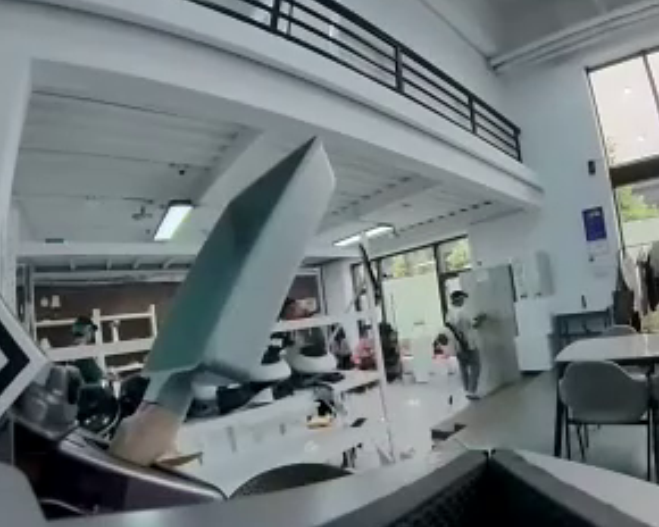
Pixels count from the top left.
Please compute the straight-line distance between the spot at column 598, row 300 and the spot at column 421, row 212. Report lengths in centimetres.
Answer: 316.8 centimetres
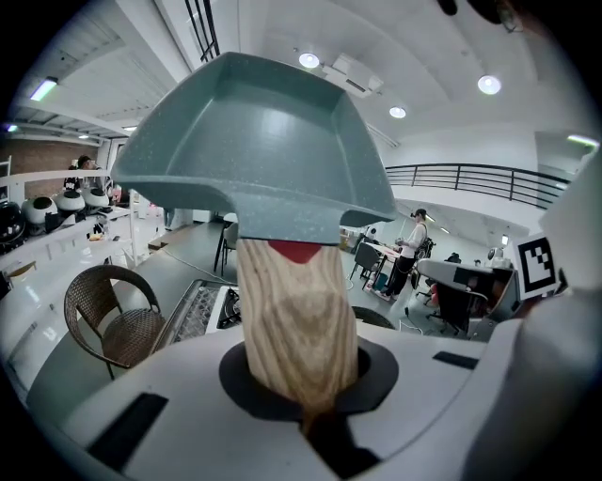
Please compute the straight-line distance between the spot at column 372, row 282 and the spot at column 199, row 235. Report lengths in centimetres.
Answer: 389.9 centimetres
